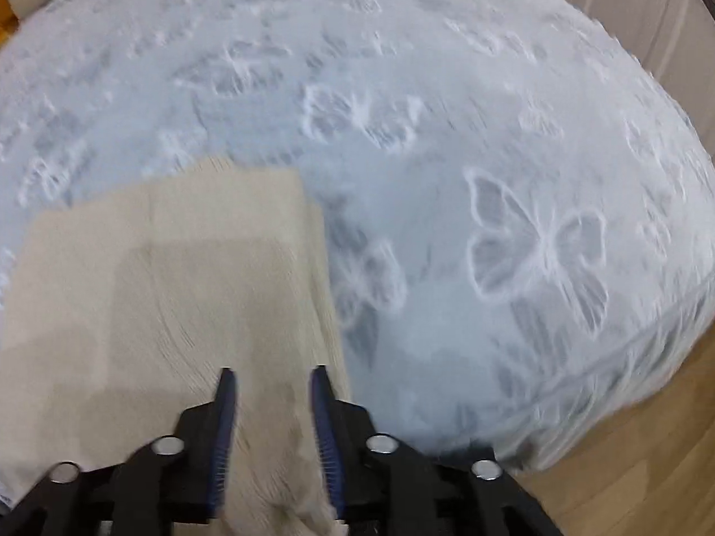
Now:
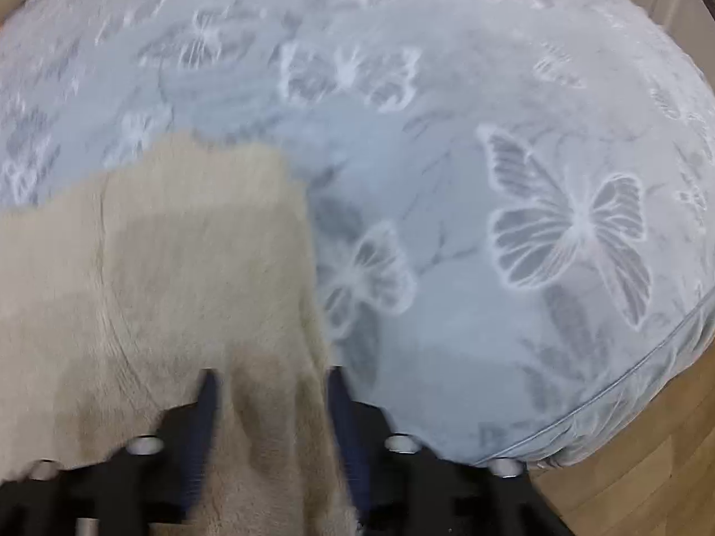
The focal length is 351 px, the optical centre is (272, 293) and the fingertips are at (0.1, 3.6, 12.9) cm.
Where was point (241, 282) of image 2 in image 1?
[268, 290]
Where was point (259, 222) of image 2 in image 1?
[285, 240]
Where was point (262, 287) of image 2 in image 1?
[285, 294]
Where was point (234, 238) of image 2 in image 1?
[264, 252]
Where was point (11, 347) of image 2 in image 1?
[45, 333]
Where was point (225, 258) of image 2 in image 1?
[255, 269]
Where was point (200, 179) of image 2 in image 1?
[236, 199]
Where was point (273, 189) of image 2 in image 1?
[297, 213]
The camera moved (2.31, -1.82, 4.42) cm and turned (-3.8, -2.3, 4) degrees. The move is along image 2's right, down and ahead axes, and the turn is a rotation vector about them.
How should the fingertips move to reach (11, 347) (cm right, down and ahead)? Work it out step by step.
In image 1: (45, 333)
Lens distortion: too large to triangulate
Estimated depth ≈ 15.3 cm
Right of the camera ≈ -14.5 cm
Down from the camera ≈ 3.0 cm
From the fingertips = (right, down, depth) - fingertips = (-14.5, 3.0, 15.3) - (0.1, 3.6, 12.9) = (-14.6, -0.6, 2.4) cm
Would closing now pinch that exact spot? no
